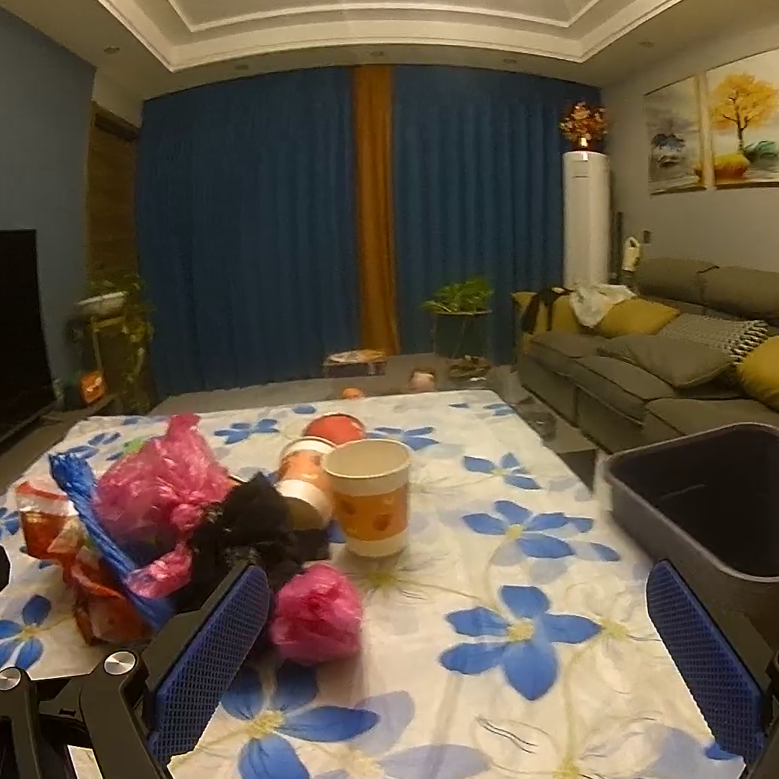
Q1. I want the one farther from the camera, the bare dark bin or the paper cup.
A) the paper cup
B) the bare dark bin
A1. B

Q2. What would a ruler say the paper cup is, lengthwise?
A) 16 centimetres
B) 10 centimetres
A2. B

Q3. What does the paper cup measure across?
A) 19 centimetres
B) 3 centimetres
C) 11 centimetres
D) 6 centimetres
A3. D

